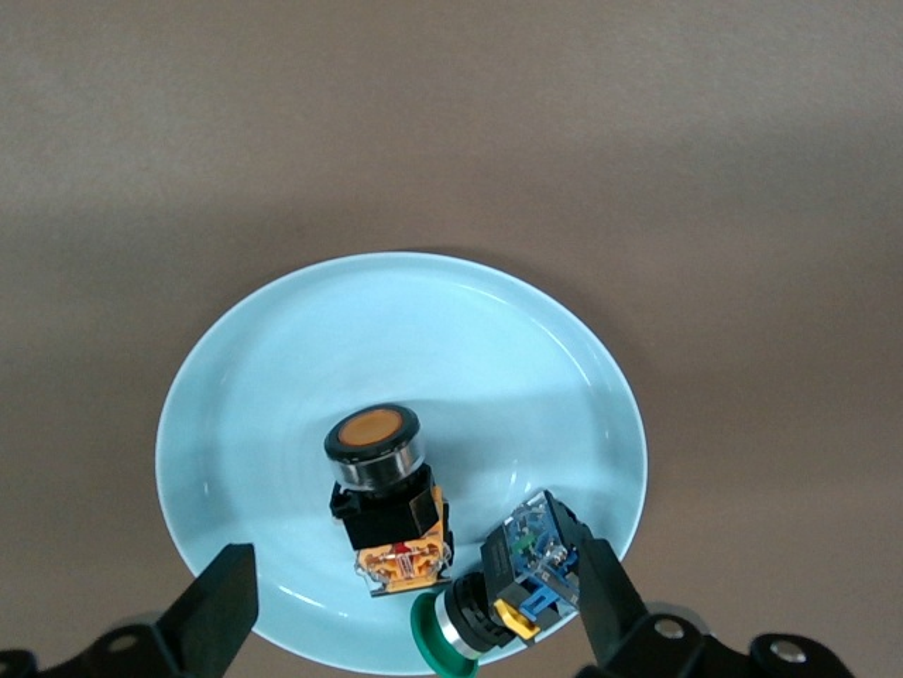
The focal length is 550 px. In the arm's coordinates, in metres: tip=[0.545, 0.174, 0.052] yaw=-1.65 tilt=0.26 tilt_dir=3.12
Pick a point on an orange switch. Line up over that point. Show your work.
Orange switch: at (383, 495)
Where the gripper would land: (426, 478)
Error right in the image ≈ -0.015 m
Error up in the image ≈ -0.002 m
Image right, in the arm's axes = (cos(yaw), sin(yaw)) = (cos(-1.65), sin(-1.65)) = (-0.079, -0.997)
Image up, in the arm's axes = (-sin(yaw), cos(yaw)) = (0.997, -0.079)
Move = error right × image right + error up × image up = -0.015 × (-0.079, -0.997) + (-0.002) × (0.997, -0.079) = (-0.001, 0.015) m
Goal = tip + move = (0.545, 0.174) + (-0.001, 0.015) = (0.544, 0.189) m
Distance to move = √((-0.001)² + 0.015²) = 0.015 m
Lined up before the move (within 0.02 m)? 0.015 < 0.02, so yes
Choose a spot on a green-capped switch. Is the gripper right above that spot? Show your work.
Green-capped switch: at (502, 593)
Where the gripper would land: (426, 478)
Error right in the image ≈ 0.029 m
Error up in the image ≈ -0.044 m
Image right, in the arm's axes = (cos(yaw), sin(yaw)) = (cos(-1.65), sin(-1.65)) = (-0.079, -0.997)
Image up, in the arm's axes = (-sin(yaw), cos(yaw)) = (0.997, -0.079)
Move = error right × image right + error up × image up = 0.029 × (-0.079, -0.997) + (-0.044) × (0.997, -0.079) = (-0.046, -0.025) m
Goal = tip + move = (0.545, 0.174) + (-0.046, -0.025) = (0.499, 0.149) m
Distance to move = √((-0.046)² + (-0.025)²) = 0.052 m
Lined up (within 0.02 m)? 0.052 ≥ 0.02, so no
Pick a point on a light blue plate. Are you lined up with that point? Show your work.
Light blue plate: at (281, 367)
Where the gripper would land: (426, 478)
Error right in the image ≈ -0.054 m
Error up in the image ≈ 0.037 m
Image right, in the arm's axes = (cos(yaw), sin(yaw)) = (cos(-1.65), sin(-1.65)) = (-0.079, -0.997)
Image up, in the arm's axes = (-sin(yaw), cos(yaw)) = (0.997, -0.079)
Move = error right × image right + error up × image up = -0.054 × (-0.079, -0.997) + 0.037 × (0.997, -0.079) = (0.041, 0.051) m
Goal = tip + move = (0.545, 0.174) + (0.041, 0.051) = (0.586, 0.225) m
Distance to move = √(0.041² + 0.051²) = 0.065 m
Lined up (within 0.02 m)? 0.065 ≥ 0.02, so no
